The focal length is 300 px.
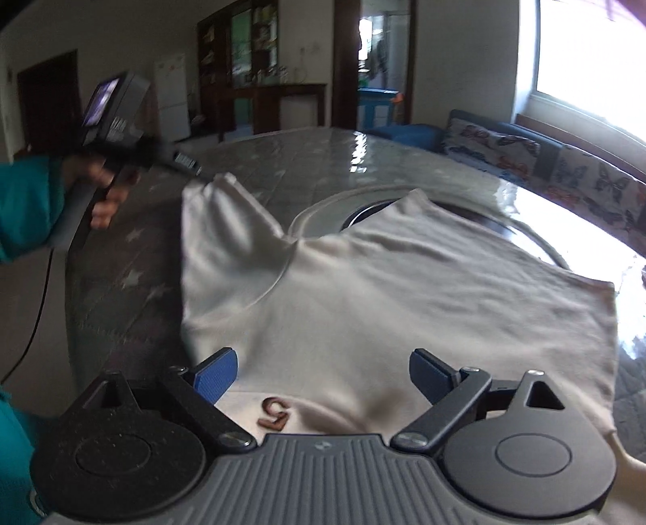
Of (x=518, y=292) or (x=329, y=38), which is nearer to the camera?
(x=518, y=292)

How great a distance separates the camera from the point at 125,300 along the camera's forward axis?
0.693ft

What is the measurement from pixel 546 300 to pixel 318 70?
9.802ft

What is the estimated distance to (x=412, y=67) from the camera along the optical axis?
1.775m

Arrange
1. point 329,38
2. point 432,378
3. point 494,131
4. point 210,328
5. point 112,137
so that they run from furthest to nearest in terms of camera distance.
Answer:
1. point 329,38
2. point 494,131
3. point 112,137
4. point 210,328
5. point 432,378

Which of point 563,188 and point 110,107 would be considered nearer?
point 110,107

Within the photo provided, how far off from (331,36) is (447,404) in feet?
9.950

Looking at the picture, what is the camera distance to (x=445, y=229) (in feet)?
1.027

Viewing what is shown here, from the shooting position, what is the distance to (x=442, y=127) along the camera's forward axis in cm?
184.0

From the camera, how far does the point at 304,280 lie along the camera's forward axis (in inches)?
8.72

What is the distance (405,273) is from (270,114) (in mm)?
3045

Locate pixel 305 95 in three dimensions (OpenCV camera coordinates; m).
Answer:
(-0.174, -1.784, 2.506)

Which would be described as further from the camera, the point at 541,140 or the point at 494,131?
the point at 494,131

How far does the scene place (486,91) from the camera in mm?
1493

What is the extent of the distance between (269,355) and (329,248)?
11.6cm

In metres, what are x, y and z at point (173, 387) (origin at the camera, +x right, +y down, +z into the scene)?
(-0.045, 0.032, 0.077)

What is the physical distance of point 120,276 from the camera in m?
0.235

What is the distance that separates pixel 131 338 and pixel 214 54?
203.37 inches

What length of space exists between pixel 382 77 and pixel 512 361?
4.488 m

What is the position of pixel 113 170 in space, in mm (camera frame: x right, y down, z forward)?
(-208, -109, 231)

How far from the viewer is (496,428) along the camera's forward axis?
2.04 inches

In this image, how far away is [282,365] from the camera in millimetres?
163

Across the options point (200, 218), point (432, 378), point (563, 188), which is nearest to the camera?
point (432, 378)
